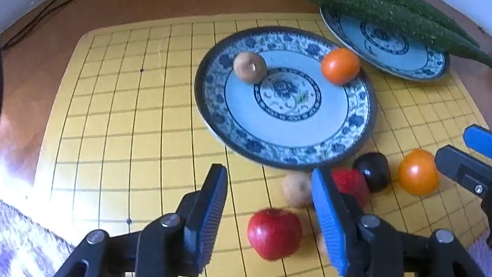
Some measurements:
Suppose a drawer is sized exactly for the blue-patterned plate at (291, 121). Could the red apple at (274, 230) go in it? yes
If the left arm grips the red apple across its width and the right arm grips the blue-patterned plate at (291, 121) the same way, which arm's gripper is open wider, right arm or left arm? right arm
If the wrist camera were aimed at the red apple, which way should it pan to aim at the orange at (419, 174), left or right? right
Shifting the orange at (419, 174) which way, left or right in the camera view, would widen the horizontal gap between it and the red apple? right
